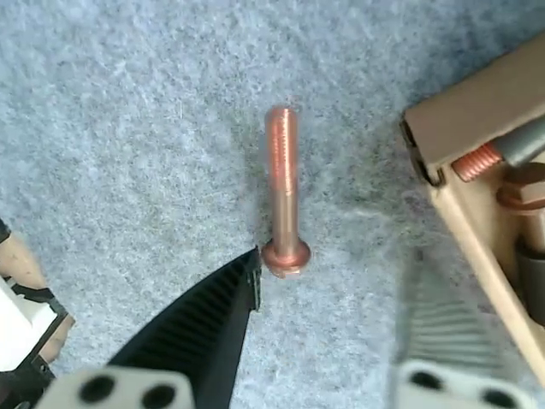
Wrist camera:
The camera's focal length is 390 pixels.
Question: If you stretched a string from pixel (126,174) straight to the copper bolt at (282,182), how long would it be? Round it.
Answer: Approx. 7cm

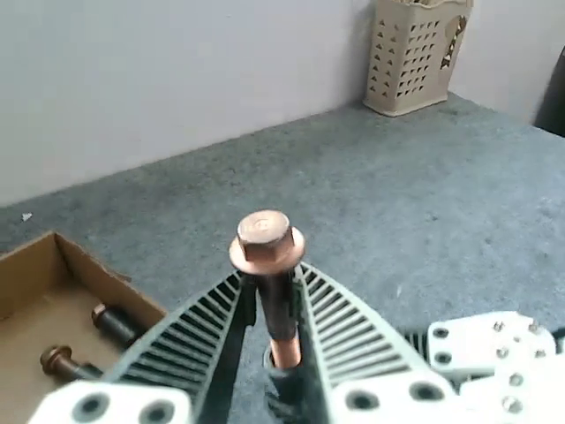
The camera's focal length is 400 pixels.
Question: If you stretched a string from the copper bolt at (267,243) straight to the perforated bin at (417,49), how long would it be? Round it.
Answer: Approx. 54cm

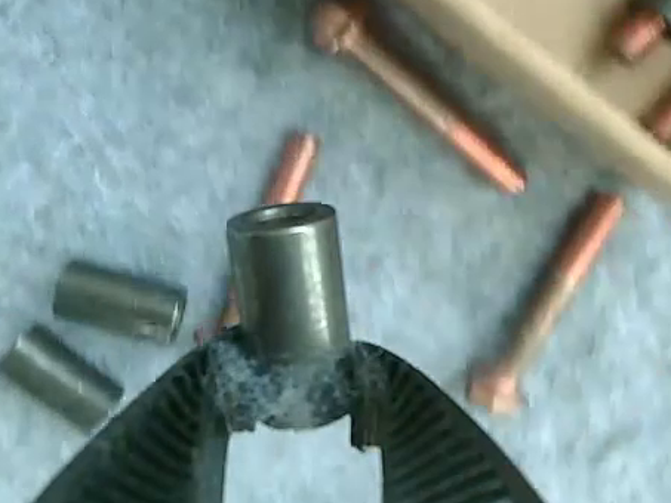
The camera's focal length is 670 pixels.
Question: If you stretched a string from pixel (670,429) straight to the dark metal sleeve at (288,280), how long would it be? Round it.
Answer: Approx. 17cm

